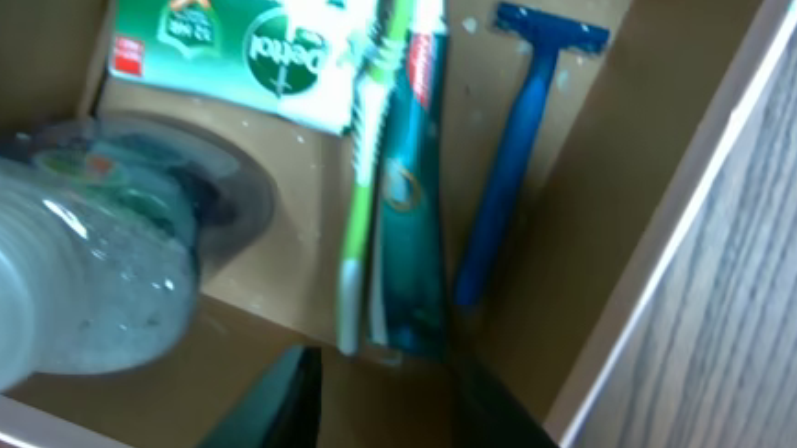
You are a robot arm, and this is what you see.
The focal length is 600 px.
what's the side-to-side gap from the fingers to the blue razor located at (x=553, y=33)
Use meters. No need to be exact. 0.06 meters right.
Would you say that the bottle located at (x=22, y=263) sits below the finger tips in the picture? No.
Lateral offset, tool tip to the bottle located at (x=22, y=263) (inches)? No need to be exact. From here, 3 inches left.
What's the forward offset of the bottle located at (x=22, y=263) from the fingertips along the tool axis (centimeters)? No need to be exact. About 3 centimeters, forward only.
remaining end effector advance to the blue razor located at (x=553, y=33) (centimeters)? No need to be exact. Still 14 centimeters.
